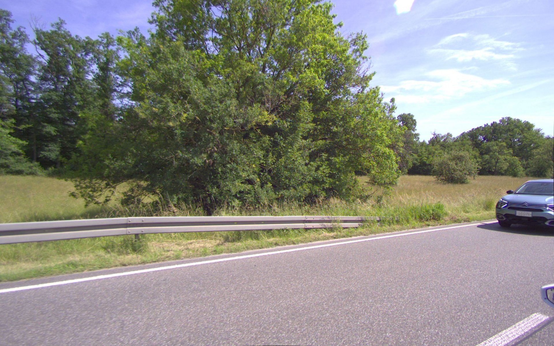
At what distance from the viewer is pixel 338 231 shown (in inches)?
294

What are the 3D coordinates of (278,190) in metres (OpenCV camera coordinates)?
(-0.03, 0.60, 11.64)

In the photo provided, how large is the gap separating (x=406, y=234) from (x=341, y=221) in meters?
1.74

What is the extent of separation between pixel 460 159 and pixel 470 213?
40587 mm

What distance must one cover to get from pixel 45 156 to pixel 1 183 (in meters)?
18.8

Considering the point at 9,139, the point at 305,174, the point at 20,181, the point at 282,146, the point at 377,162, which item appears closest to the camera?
the point at 9,139

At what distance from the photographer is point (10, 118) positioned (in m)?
8.89

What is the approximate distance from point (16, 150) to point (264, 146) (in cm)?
780

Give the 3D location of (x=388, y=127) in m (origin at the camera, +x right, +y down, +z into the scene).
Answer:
(5.39, -2.23, 13.98)

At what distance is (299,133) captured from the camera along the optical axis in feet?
39.6

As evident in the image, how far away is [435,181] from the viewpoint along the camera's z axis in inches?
1743

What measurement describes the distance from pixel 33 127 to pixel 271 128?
46.3 meters

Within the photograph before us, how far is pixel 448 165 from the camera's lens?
45009 mm

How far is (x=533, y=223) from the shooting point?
9.59 meters

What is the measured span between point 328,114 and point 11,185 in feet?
99.3

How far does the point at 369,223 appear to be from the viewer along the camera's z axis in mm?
8255

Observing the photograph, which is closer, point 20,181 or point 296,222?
point 296,222

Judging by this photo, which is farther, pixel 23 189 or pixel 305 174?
pixel 23 189

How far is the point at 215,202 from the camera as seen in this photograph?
11244 millimetres

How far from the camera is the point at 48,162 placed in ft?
141

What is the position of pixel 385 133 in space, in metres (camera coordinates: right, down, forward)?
(5.24, -1.94, 13.94)

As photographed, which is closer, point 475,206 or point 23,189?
point 475,206

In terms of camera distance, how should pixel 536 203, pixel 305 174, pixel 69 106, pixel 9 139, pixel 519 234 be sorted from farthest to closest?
pixel 69 106, pixel 305 174, pixel 536 203, pixel 9 139, pixel 519 234
